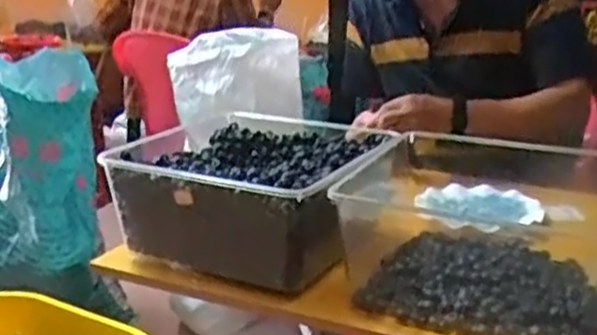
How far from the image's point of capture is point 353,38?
158.5 centimetres

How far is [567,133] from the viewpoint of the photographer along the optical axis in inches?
58.31

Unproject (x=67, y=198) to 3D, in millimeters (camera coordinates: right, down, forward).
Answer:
(-496, 67, 1614)

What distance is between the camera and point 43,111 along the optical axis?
1.528 m

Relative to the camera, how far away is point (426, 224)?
1051 mm

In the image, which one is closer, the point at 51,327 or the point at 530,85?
the point at 51,327

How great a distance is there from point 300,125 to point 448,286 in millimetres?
334

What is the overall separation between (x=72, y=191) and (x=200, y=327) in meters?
0.410

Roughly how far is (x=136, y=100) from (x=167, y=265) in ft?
4.888

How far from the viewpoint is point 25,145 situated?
5.145 feet

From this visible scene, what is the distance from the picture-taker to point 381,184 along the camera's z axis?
1216 mm

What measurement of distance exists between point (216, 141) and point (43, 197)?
66.6cm

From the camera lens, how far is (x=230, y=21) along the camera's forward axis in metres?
2.123

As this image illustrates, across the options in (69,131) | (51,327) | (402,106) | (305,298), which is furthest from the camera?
(69,131)

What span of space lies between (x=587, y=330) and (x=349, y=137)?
1.350ft

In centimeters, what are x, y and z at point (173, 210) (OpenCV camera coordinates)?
(-15.0, 5.2, 90.3)

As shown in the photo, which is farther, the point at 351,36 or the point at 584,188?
the point at 351,36

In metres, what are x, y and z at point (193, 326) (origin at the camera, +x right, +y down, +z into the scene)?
(-0.237, 0.357, 1.694)

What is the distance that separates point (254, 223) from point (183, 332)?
937 mm

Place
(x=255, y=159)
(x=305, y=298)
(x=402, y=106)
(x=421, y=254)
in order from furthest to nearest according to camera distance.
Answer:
(x=402, y=106), (x=255, y=159), (x=421, y=254), (x=305, y=298)

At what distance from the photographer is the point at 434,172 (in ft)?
4.253

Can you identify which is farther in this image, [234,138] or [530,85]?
[530,85]

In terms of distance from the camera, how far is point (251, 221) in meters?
0.860
